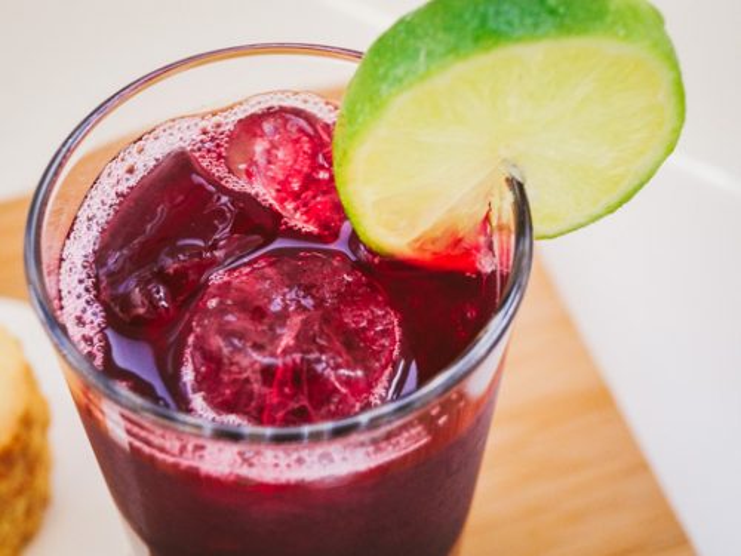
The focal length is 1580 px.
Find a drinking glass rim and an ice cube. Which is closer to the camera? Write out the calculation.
Drinking glass rim: pixel (260, 430), depth ≈ 22.0 cm
Ice cube: pixel (291, 341), depth ≈ 25.1 cm
Compare the depths: 22.0 < 25.1
Closer: drinking glass rim
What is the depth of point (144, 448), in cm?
23.7
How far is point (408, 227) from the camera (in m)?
0.255
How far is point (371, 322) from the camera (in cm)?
25.6
